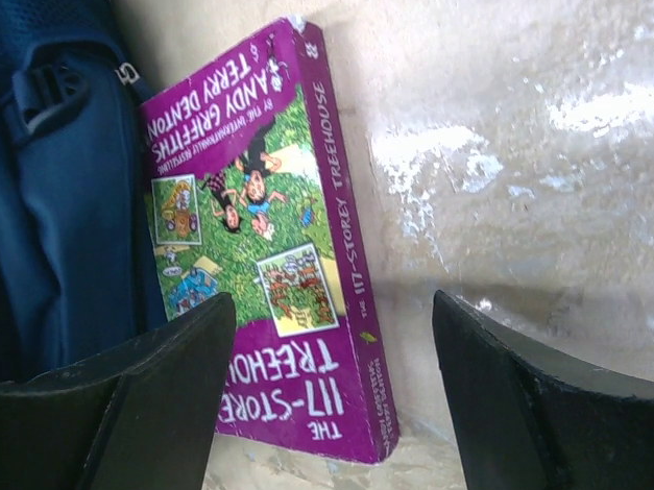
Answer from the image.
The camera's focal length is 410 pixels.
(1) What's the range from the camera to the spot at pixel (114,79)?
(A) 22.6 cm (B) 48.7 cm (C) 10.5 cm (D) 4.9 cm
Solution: A
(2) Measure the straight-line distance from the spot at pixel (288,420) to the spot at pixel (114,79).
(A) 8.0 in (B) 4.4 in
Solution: A
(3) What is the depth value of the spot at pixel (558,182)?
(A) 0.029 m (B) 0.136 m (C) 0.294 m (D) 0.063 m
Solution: B
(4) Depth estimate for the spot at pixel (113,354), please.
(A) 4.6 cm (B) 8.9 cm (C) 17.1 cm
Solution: B
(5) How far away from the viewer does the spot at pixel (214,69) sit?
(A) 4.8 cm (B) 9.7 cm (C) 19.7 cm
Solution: C
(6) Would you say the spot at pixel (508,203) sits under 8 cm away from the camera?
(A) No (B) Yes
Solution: A
